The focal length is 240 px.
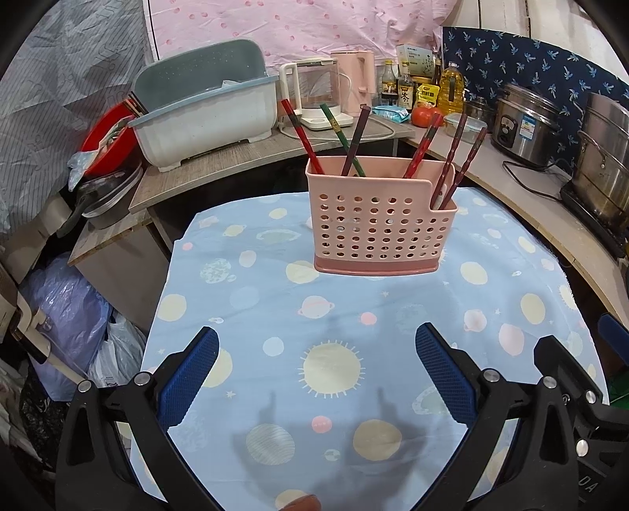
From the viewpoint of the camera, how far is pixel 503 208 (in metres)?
0.437

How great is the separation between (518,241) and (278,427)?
51.3 cm

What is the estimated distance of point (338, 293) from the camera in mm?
314

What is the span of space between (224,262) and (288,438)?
27.4cm

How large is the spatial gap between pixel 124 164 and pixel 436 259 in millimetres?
846

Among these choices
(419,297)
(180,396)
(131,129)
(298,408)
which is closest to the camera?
(180,396)

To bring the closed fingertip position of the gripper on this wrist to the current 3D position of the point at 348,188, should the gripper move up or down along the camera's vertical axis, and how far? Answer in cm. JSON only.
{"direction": "up", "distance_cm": 10.6}

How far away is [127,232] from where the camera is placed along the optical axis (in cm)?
51.9

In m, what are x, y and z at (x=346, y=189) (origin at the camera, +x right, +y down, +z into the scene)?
(0.033, -0.070, 0.250)

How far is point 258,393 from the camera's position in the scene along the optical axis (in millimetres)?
224

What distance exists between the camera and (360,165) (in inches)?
11.47

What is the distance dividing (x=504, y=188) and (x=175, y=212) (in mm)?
874

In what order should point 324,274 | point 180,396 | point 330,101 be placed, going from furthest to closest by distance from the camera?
point 330,101 > point 324,274 > point 180,396

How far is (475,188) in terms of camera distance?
1.661 ft

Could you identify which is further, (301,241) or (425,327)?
(301,241)

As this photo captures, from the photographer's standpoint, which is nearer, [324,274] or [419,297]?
[419,297]

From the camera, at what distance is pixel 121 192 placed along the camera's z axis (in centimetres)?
51.1

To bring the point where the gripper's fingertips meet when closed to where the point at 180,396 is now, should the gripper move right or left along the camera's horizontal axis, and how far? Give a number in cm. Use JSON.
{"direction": "left", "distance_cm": 5.0}

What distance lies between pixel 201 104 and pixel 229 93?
0.233ft

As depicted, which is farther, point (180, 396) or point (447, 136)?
point (447, 136)

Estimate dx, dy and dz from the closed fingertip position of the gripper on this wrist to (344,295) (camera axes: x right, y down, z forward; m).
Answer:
(0.038, 0.018, 0.181)

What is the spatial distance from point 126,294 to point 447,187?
0.922m

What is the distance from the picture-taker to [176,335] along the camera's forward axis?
10.77 inches

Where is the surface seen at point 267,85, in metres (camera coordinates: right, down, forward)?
(-0.121, -0.428, 0.495)

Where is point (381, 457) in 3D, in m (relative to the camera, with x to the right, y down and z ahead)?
(0.064, 0.196, 0.166)

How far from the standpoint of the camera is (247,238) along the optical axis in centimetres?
40.6

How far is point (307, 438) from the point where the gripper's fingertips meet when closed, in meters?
0.157
